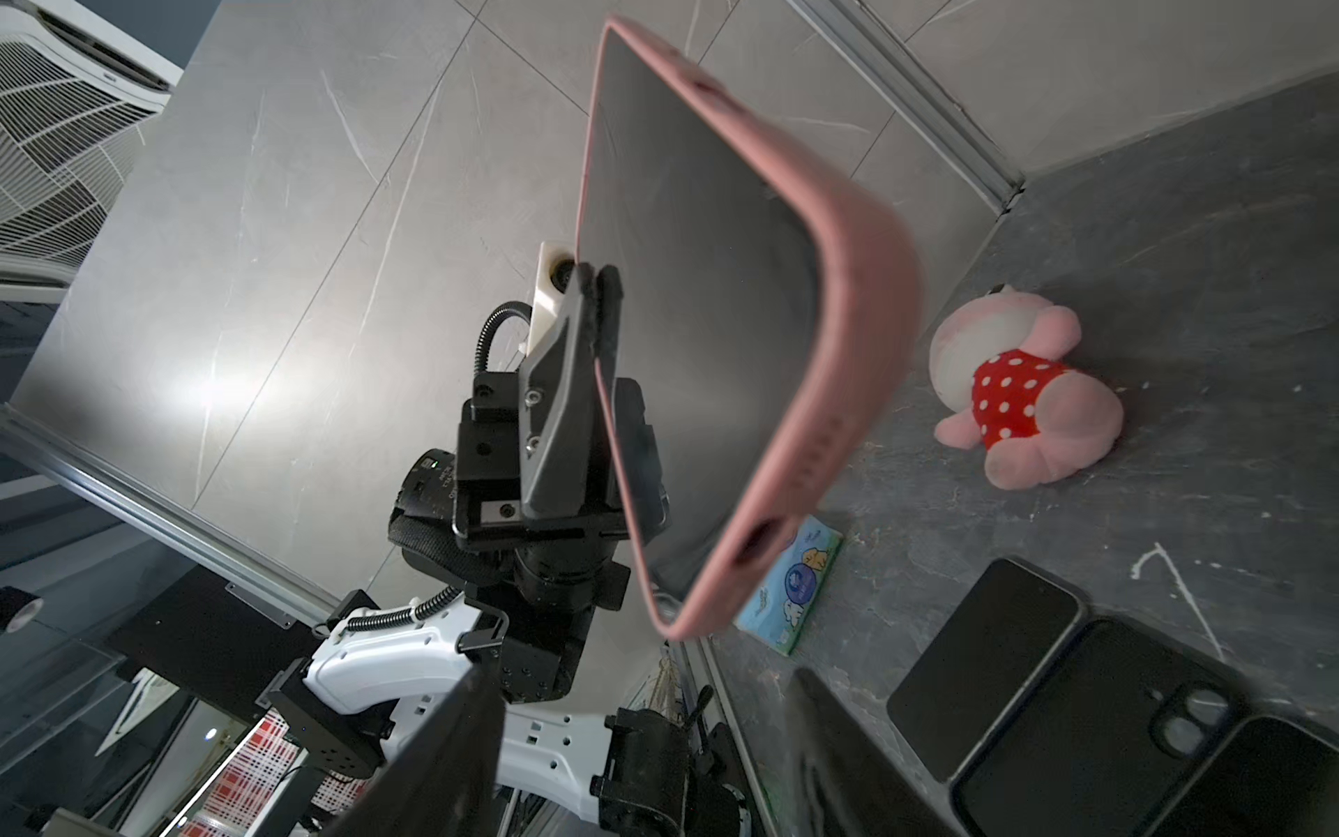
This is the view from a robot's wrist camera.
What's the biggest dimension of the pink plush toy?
160 millimetres
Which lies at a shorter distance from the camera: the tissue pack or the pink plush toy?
the pink plush toy
